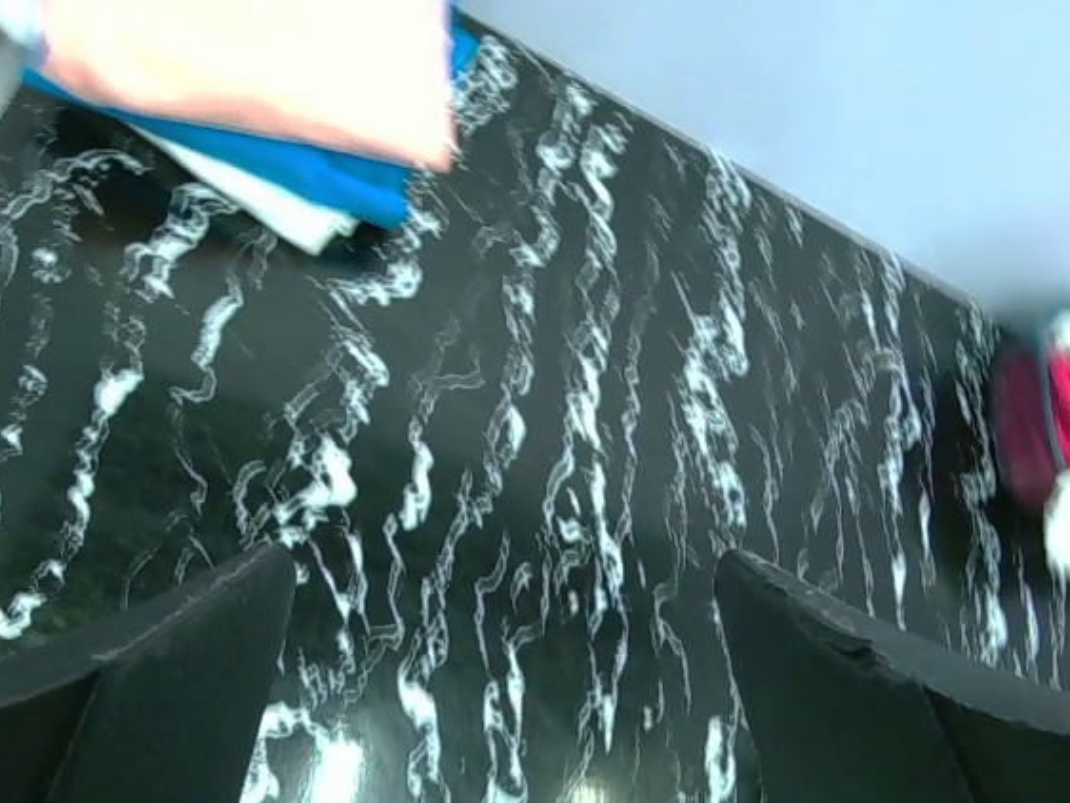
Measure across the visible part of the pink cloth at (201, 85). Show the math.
True size ≈ 22.2 cm
Edges: (59, 85), (448, 85)
Apparent size = 448 - 59 = 389 px
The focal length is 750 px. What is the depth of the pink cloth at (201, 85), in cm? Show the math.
Depth = focal length * true size / apparent size = 750 * 22.2 / 389 = 42.8 cm
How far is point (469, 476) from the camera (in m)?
0.478
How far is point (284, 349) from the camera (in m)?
0.447
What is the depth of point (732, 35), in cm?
57.5
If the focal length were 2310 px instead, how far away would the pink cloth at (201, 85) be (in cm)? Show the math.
Depth = focal length * true size / apparent size = 2310 * 22.2 / 389 = 131.8 cm
